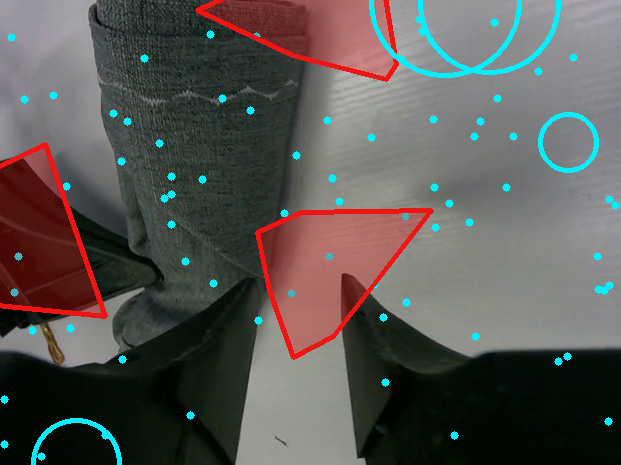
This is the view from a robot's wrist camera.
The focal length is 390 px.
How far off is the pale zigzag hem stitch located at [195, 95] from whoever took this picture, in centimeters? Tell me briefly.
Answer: 15.4 centimeters, roughly.
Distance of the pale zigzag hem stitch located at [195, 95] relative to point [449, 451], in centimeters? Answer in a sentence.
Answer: My estimate is 15.2 centimeters.
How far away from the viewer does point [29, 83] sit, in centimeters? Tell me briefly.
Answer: Estimated at 26.5 centimeters.
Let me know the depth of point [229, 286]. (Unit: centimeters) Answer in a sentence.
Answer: Its depth is about 21.5 centimeters.
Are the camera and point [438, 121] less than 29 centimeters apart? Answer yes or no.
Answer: Yes.
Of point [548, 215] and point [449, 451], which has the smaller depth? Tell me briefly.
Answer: Point [449, 451], by the look of it.
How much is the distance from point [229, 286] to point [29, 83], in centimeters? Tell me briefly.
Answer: About 20.9 centimeters apart.
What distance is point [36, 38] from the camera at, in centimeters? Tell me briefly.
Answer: Roughly 24.5 centimeters.
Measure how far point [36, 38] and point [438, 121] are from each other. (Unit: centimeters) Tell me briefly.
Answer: Just about 25.8 centimeters.
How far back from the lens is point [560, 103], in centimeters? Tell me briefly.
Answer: Looks like 14.3 centimeters.
